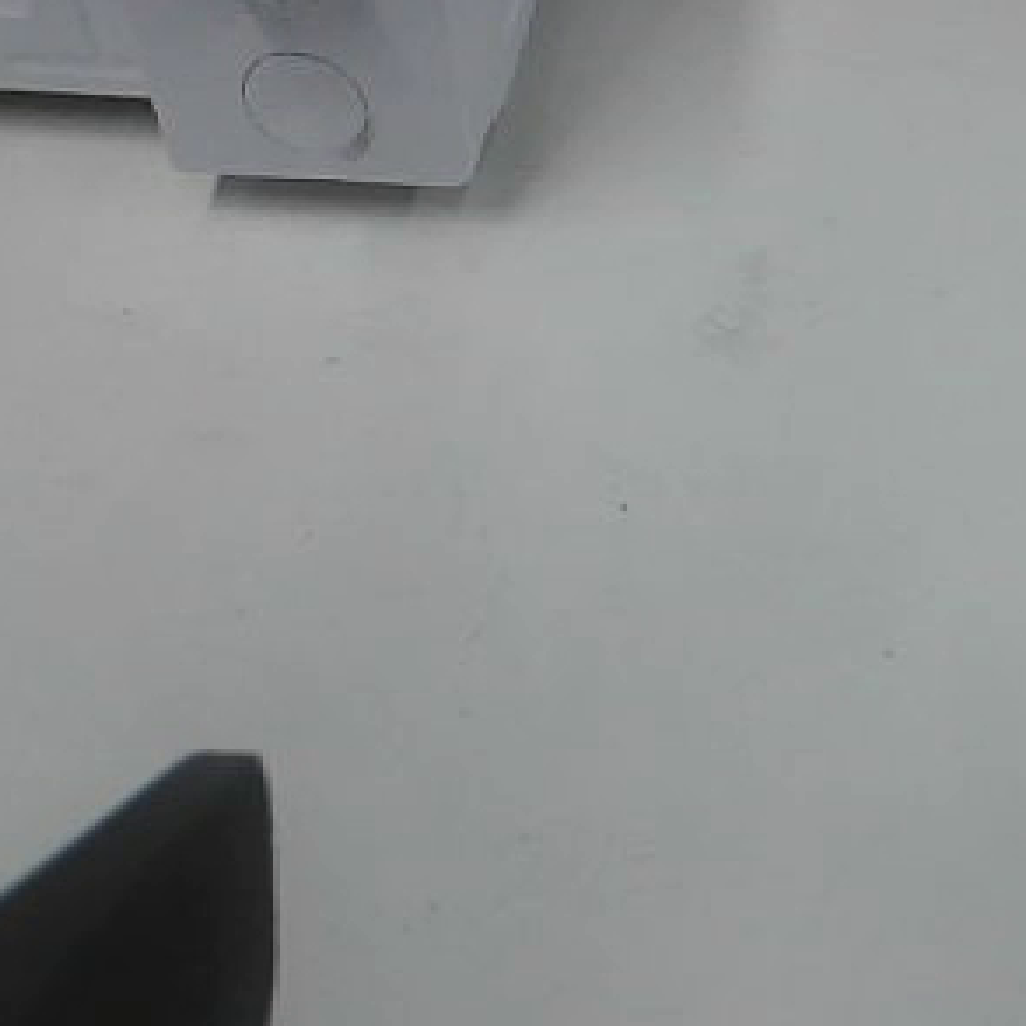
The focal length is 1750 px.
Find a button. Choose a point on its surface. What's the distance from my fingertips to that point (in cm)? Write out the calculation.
Where the fingertips would meet: at (771, 890), depth ≈ 12.0 cm
Button: at (302, 103), depth ≈ 50.9 cm
Ahead = object depth − fingertip depth = 50.9 − 12.0 = 38.9 cm
Right of the fingertips ≈ -13.5 cm
Down from the fingertips ≈ -12.8 cm
Straight-line distance = √(ahead² + right² + down²) = √(38.9² + (-13.5)² + (-12.8)²) = 43.1 cm
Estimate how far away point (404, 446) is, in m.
0.478
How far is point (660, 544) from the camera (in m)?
0.453
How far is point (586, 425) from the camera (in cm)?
48.2
